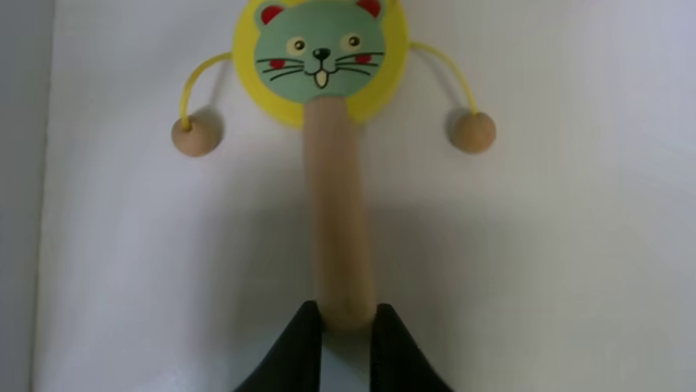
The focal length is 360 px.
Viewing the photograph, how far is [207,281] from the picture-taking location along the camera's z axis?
10.2 cm

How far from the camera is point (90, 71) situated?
0.357ft

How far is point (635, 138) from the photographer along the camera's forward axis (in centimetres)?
10.7

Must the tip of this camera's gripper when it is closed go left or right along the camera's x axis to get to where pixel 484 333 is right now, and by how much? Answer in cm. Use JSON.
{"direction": "right", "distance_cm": 3.9}

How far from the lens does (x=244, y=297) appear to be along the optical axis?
102 mm

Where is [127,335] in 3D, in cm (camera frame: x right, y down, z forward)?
(-6.2, 3.9, 10.1)

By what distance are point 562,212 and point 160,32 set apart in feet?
0.440

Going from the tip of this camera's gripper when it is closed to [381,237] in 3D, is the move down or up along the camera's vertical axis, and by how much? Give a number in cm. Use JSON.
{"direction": "up", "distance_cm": 1.9}

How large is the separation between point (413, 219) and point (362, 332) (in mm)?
35

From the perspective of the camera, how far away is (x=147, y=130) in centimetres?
10.7

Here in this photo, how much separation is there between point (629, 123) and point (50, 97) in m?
0.176

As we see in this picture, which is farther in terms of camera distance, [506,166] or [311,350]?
[506,166]

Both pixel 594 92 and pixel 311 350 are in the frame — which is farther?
pixel 594 92

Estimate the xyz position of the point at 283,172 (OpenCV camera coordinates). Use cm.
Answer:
(-1.9, -0.8, 10.6)

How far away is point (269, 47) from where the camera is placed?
3.65 inches

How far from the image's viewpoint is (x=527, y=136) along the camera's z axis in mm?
107

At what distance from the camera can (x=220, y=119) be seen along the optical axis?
0.352 feet

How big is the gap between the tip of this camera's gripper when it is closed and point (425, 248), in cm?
2.8

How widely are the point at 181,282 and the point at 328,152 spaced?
58 millimetres

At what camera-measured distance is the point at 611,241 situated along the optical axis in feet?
0.340

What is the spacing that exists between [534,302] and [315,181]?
71 millimetres

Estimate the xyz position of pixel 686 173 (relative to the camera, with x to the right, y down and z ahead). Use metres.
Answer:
(0.102, -0.008, 0.106)

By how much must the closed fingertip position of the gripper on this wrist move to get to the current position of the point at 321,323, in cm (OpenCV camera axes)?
(-0.7, 0.2, -0.8)

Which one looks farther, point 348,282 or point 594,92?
point 594,92

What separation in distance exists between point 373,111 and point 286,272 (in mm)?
51
